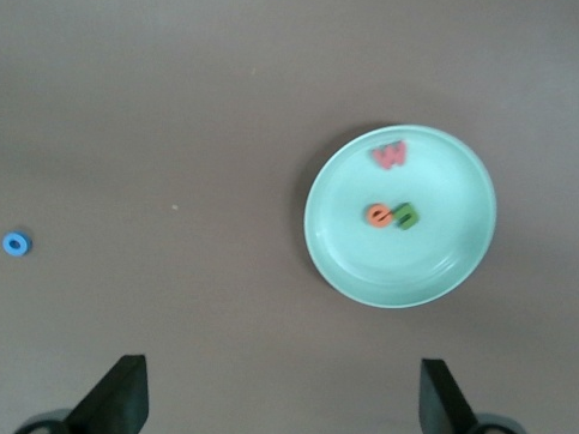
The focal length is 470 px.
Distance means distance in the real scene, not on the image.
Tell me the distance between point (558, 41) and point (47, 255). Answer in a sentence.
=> The distance of point (558, 41) from point (47, 255) is about 22.7 inches.
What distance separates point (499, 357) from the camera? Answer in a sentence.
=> Along the camera's viewing axis, point (499, 357) is 21.5 inches out.
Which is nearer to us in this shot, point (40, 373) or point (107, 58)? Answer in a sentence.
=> Of point (40, 373) and point (107, 58), the lower depth value goes to point (107, 58).
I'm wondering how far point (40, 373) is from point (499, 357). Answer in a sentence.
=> The estimated distance from point (40, 373) to point (499, 357) is 21.4 inches.
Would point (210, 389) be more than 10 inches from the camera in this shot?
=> Yep.
